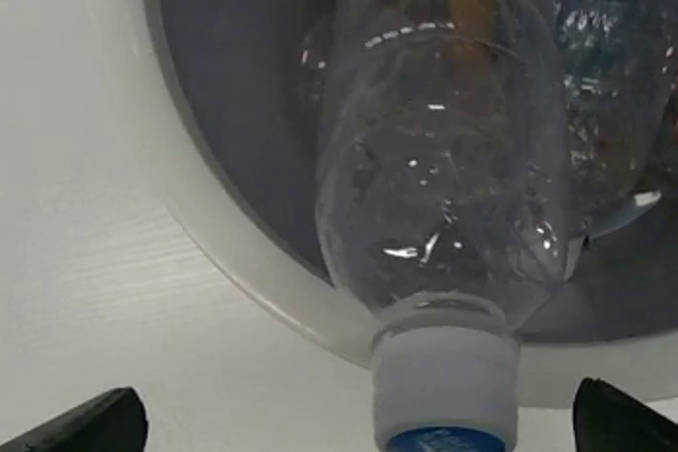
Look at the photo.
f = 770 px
Can you confirm the jaws are lined up with the bottle at [490, 247] to within 1 cm? Write 1 for yes and 0 for no. 0
What is the forward (approach-axis) distance from the jaw tips to the bottle at [490, 247]? 2.9 cm
